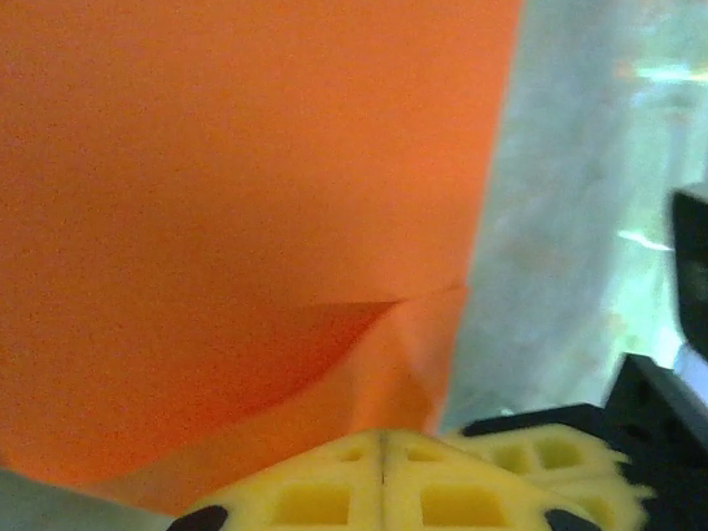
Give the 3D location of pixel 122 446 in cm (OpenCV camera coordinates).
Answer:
(-3.2, 2.5, 7.1)

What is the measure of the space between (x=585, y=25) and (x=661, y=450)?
115mm

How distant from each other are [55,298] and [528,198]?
0.396 ft

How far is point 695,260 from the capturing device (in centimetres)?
11.2

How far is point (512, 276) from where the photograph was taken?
0.494ft

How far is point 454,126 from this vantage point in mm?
106

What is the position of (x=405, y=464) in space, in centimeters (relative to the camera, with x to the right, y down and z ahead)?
(0.8, 3.0, 7.5)

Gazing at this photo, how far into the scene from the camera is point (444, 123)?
103mm

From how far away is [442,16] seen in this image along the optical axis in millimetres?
94

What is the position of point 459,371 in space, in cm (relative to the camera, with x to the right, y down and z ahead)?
(3.0, 3.0, 14.3)

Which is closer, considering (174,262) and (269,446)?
(174,262)

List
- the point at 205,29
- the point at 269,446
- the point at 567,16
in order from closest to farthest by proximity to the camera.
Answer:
1. the point at 205,29
2. the point at 269,446
3. the point at 567,16

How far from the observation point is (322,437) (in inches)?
3.96

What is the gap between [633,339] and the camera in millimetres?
314

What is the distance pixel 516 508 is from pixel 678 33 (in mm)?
218

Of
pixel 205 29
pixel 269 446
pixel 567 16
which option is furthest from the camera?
pixel 567 16

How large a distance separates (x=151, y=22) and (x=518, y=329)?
142mm

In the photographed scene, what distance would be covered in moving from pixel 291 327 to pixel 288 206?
0.070ft

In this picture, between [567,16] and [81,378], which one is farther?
[567,16]

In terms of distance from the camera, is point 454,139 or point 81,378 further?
point 454,139

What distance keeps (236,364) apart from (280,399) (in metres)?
0.014

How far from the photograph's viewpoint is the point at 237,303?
79 mm

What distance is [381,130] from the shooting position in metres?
0.090
